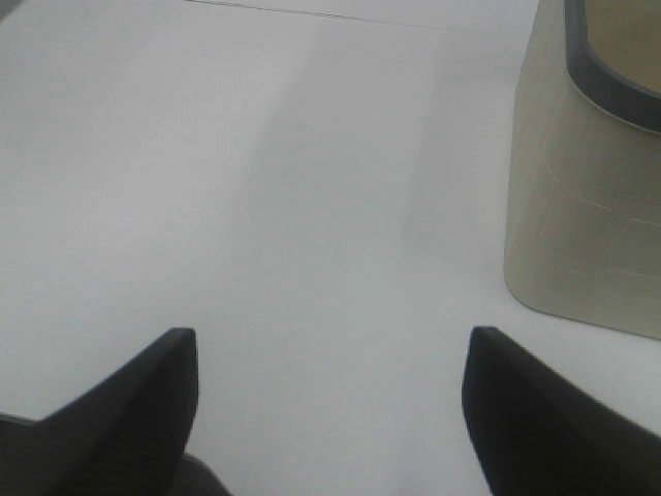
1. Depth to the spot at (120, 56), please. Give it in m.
0.587 meters.
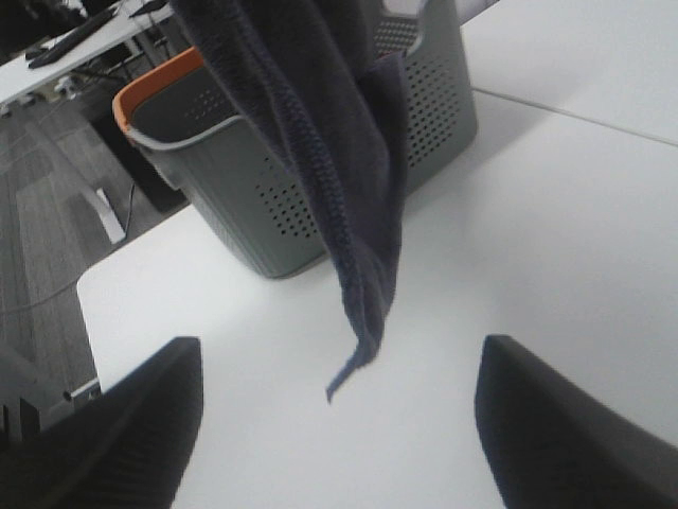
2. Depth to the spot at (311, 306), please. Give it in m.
0.519 meters.
